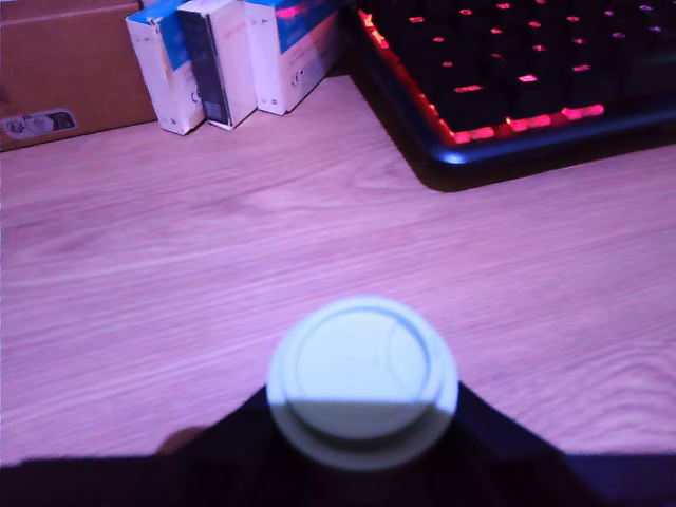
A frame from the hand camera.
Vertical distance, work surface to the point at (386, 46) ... 3.2 centimeters
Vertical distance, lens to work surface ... 12.0 centimeters
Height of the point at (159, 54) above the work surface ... 3.9 centimeters
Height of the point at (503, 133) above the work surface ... 2.3 centimeters
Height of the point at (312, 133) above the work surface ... 0.0 centimeters
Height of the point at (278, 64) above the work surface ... 2.6 centimeters
